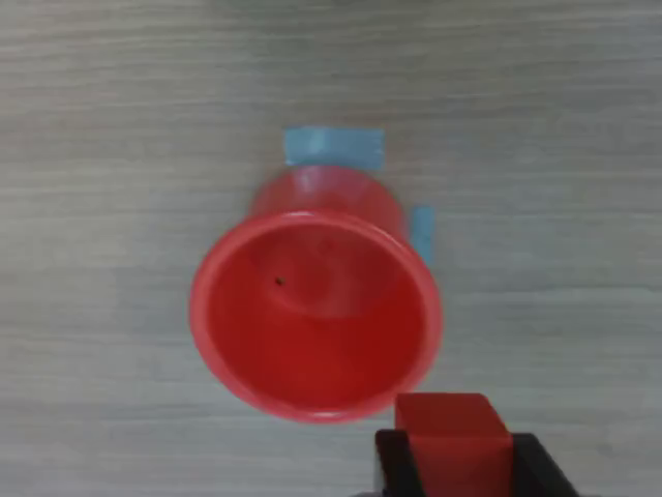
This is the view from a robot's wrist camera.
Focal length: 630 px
The spot at pixel (19, 418) or the spot at pixel (333, 269), farther from camera? Looks like the spot at pixel (19, 418).
Does the spot at pixel (73, 368) lie farther from the camera than the spot at pixel (612, 154)? yes
Depth of the spot at pixel (483, 269) from the viewer? 12.0 inches or so.
camera to the spot at pixel (98, 213) distance pls Close to 11.9 inches.
Please compute the straight-line distance between the spot at pixel (636, 194) and the spot at pixel (483, 269). approx 2.9 inches
the depth at the spot at pixel (636, 194)? That's 11.2 inches.
Distance, the spot at pixel (98, 213) to the spot at pixel (19, 418)? Around 5.8 inches.
